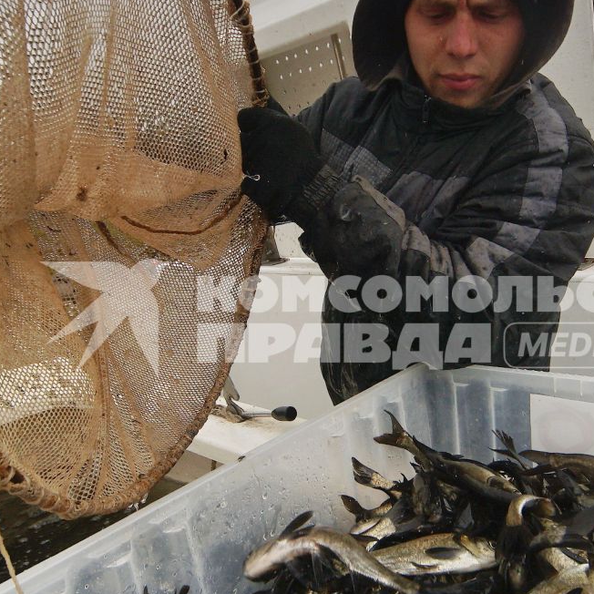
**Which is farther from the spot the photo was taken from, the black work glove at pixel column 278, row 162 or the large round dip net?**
the black work glove

